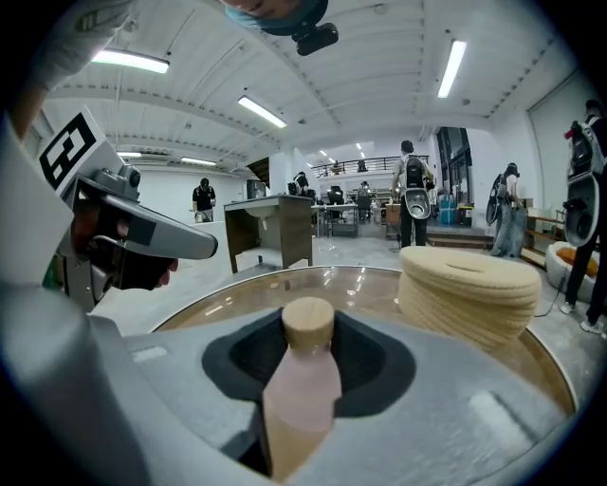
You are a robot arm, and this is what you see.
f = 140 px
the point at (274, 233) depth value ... 173 centimetres.
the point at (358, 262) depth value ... 184 centimetres.
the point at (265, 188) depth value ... 582 centimetres.
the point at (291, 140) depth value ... 390 centimetres.
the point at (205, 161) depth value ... 401 centimetres.
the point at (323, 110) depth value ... 241 centimetres.
